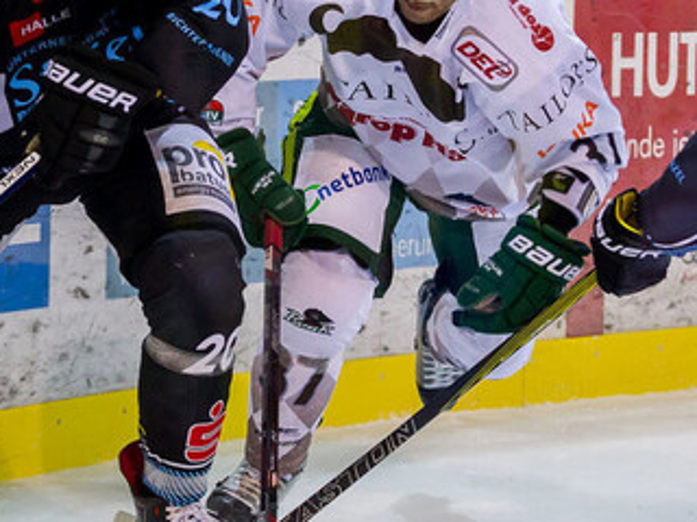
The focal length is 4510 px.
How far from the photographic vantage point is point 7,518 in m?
8.19

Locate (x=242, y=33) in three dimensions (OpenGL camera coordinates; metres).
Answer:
(-0.17, 0.36, -7.13)

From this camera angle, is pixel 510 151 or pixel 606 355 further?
pixel 606 355

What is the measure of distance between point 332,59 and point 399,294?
2336 mm

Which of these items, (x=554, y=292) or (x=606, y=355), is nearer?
(x=554, y=292)

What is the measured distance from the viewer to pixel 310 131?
827cm

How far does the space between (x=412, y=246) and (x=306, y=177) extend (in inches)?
89.9

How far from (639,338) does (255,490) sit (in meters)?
3.05

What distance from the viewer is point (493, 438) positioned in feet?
32.1

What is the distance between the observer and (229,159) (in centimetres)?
761

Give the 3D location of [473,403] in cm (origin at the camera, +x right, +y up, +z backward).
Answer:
(28, -32, -1029)

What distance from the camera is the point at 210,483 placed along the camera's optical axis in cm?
879

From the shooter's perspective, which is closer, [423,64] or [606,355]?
[423,64]

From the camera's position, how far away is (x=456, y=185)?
8.12 m

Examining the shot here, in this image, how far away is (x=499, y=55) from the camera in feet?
25.2

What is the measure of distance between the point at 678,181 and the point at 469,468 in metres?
2.41

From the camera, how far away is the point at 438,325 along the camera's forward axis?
841 centimetres

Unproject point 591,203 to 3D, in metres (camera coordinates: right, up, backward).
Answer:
(0.42, 0.10, -7.83)

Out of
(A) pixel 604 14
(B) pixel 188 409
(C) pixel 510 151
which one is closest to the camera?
(B) pixel 188 409

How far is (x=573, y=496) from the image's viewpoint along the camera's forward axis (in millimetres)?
8859

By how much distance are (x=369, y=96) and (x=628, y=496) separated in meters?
1.33

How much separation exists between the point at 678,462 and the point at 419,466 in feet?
1.90

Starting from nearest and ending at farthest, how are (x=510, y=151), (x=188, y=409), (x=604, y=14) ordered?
1. (x=188, y=409)
2. (x=510, y=151)
3. (x=604, y=14)
